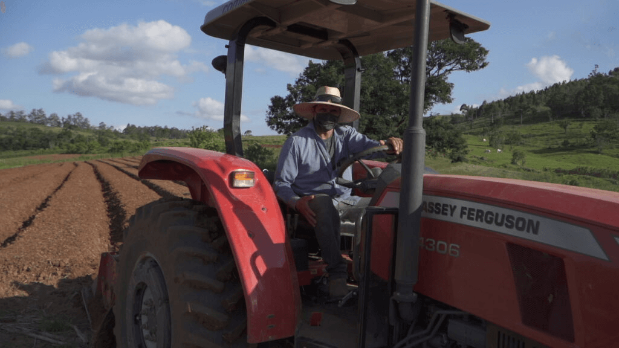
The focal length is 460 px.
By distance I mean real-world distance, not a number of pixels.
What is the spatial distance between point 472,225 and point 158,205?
1822 mm

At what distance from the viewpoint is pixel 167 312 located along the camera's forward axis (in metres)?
2.36

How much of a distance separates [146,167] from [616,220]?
8.78 ft

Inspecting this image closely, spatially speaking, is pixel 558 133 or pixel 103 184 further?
pixel 558 133

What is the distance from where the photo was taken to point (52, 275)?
5.20 metres

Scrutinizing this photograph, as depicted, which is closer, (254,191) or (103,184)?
(254,191)

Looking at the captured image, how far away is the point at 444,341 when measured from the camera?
171 centimetres

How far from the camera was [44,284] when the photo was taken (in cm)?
481

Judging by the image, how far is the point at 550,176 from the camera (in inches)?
1403

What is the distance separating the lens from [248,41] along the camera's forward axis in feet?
10.2

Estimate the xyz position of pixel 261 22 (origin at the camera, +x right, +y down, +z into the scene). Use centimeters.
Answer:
(-27, -86, 261)

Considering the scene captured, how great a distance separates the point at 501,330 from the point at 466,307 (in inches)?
5.5

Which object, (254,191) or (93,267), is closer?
(254,191)

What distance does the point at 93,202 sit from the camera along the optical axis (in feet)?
40.4

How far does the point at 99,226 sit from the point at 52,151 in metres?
69.8

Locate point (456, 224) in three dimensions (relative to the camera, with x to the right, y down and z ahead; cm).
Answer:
(55, 19, 172)

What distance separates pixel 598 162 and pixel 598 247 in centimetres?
6149

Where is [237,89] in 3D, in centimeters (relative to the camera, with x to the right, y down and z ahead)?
(-43, -50, 270)

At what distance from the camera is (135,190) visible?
556 inches

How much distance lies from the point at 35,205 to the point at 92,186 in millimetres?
5072

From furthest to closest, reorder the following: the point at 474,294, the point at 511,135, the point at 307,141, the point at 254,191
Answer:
the point at 511,135 > the point at 307,141 > the point at 254,191 > the point at 474,294

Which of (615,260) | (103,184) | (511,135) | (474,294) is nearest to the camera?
(615,260)

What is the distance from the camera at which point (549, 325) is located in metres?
1.44
